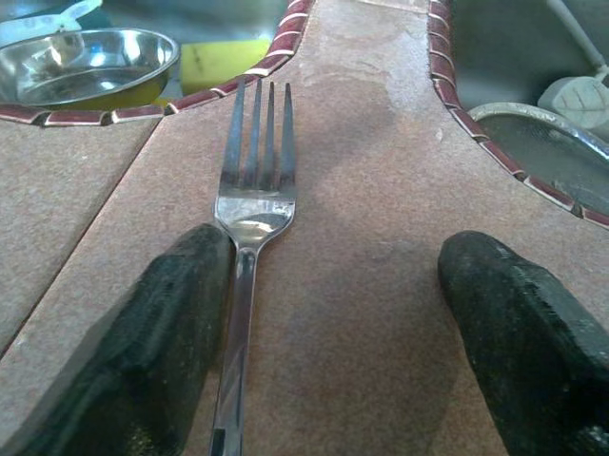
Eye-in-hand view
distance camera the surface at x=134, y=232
The camera is 0.105 meters from the surface at x=134, y=232.
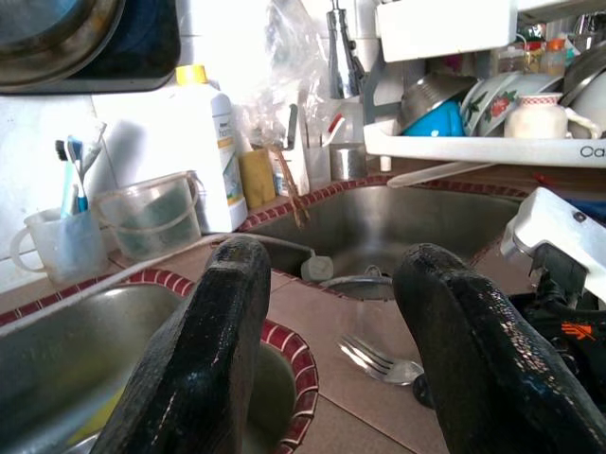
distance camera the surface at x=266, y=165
The camera is 0.654 meters from the surface at x=266, y=165.
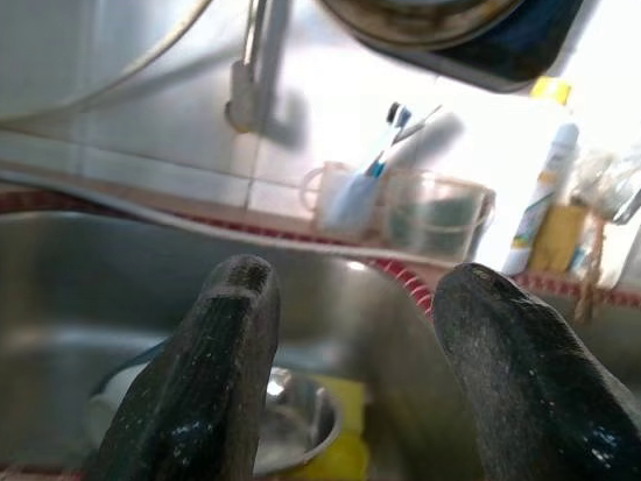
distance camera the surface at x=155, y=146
The camera is 0.529 meters from the surface at x=155, y=146.
